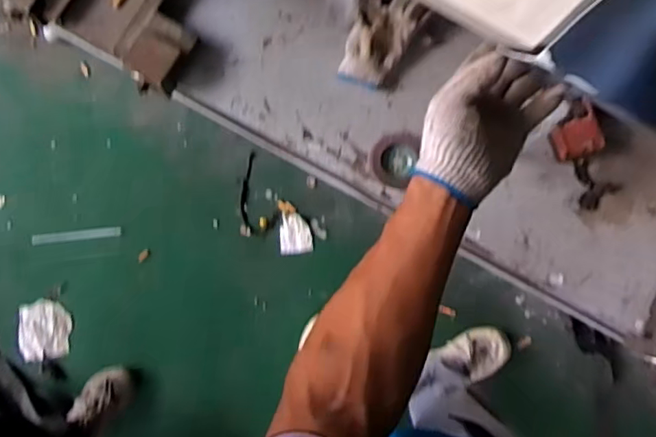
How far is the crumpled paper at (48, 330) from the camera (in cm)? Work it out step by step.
Endpoints: (41, 298), (41, 362)
Actual span ≈ 17.2 cm
Span in the image = 362 − 298 = 64 px
Focal length ≈ 550 px
Distance from the camera = focal length × actual span / span in the image = 550 × 17.2 / 64 = 147.8 cm
